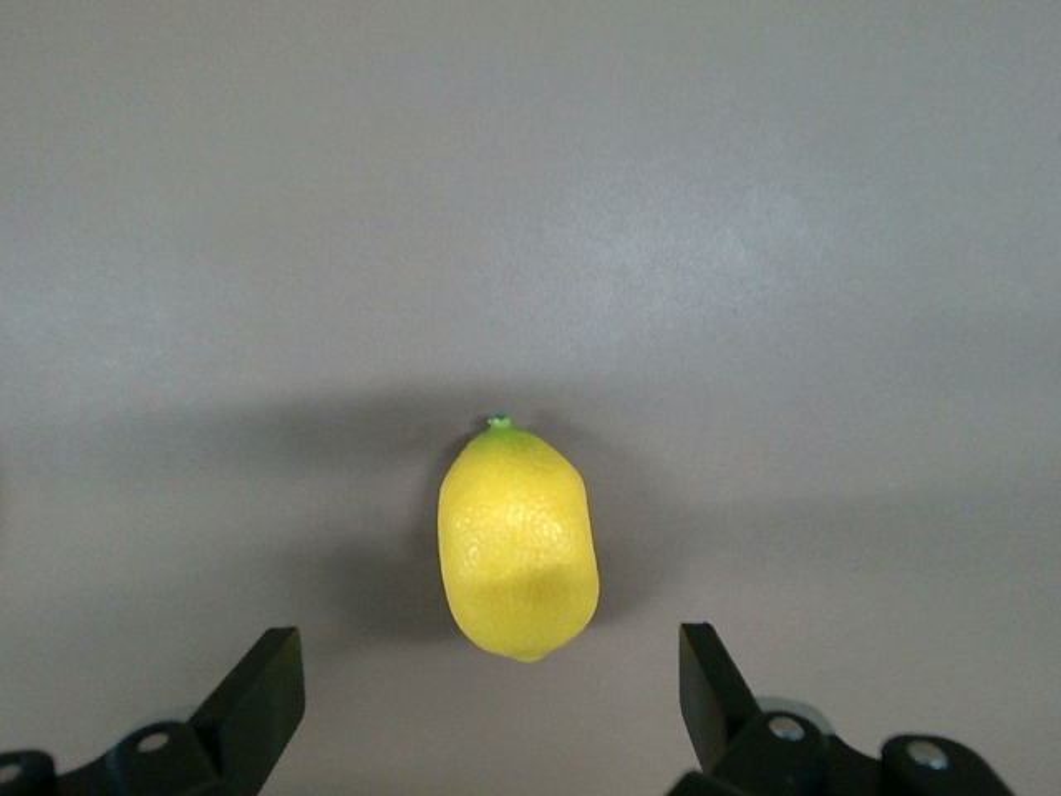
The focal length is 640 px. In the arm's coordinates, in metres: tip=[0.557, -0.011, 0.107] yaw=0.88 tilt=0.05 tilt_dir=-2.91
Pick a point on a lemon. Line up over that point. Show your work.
Lemon: at (518, 556)
Where the gripper would land: (505, 567)
Offset right in the image ≈ 0.005 m
Offset up in the image ≈ 0.004 m
Image right, in the arm's axes = (cos(yaw), sin(yaw)) = (cos(0.88), sin(0.88)) = (0.637, 0.771)
Image up, in the arm's axes = (-sin(yaw), cos(yaw)) = (-0.771, 0.637)
Move = offset right * image right + offset up * image up = 0.005 * (0.637, 0.771) + 0.004 * (-0.771, 0.637) = (0.000, 0.006) m
Goal = tip + move = (0.557, -0.011) + (0.000, 0.006) = (0.557, -0.005) m
Length of the move = sqrt(0.000^2 + 0.006^2) = 0.006 m
Lined up before the move (within 0.02 m)? 0.006 < 0.02, so yes
